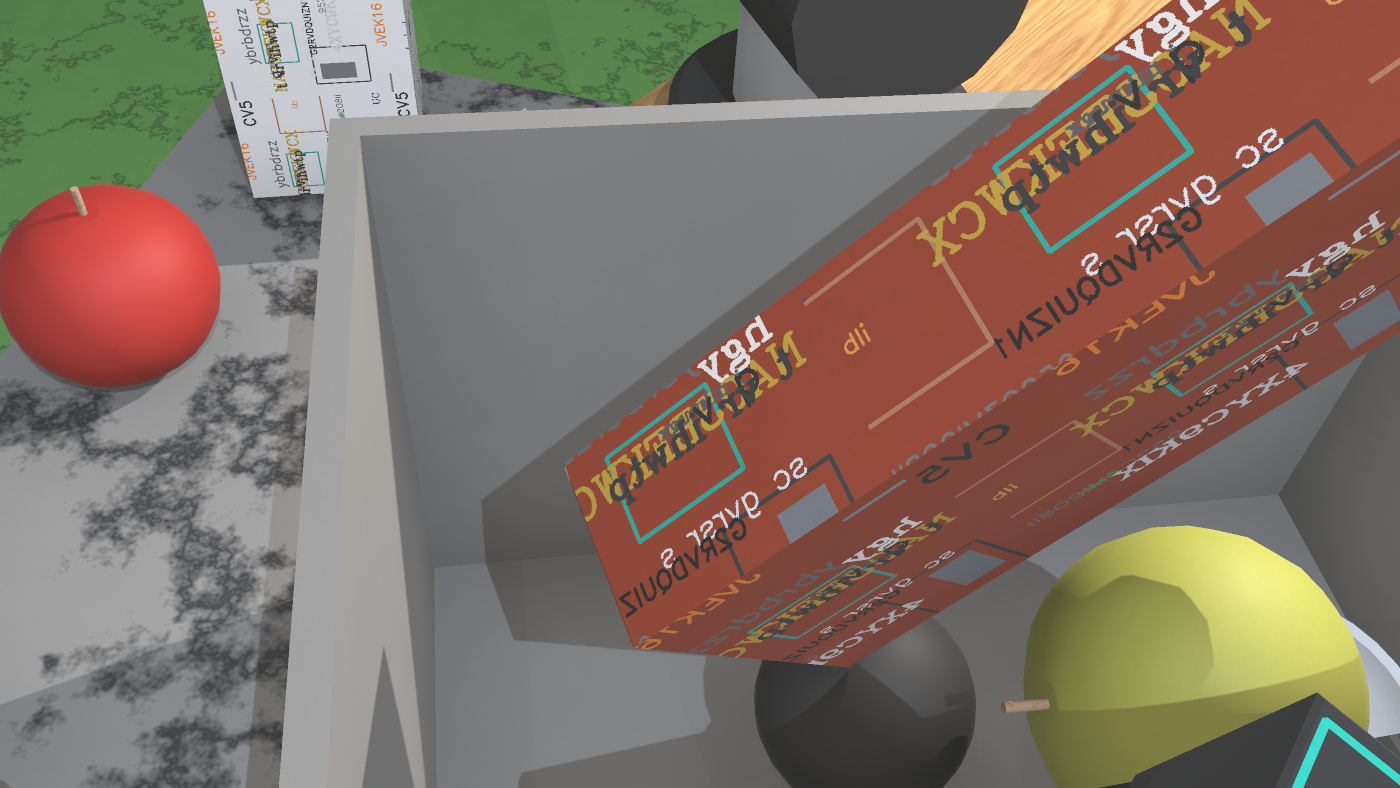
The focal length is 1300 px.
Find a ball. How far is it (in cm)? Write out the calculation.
Location: (870, 715)
Edge pixels: (764, 746), (974, 693)
Span in the image = √((974 − 764)² + (746 − 693)²) = 217 px
Real span ≈ 5.3 cm
Depth = focal length × real span / span in the image = 1300 × 5.3 / 217 = 31.8 cm
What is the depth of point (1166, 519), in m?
0.44
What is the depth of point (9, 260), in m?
0.42
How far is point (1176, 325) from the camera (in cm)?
21.4
